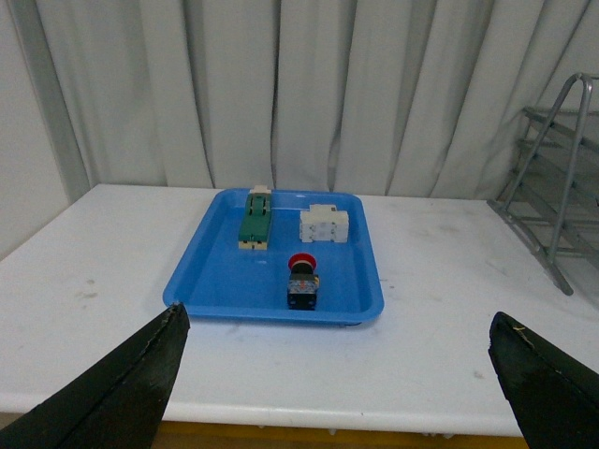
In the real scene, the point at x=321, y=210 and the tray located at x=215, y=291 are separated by 219 mm, point to point.
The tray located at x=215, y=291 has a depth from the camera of 504 mm.
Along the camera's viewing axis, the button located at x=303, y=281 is 465 mm out.
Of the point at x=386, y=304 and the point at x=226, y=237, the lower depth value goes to the point at x=386, y=304.
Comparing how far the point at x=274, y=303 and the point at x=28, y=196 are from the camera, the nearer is the point at x=274, y=303.
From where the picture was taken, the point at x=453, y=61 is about 607 mm away.
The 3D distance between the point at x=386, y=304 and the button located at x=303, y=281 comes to 119 mm.
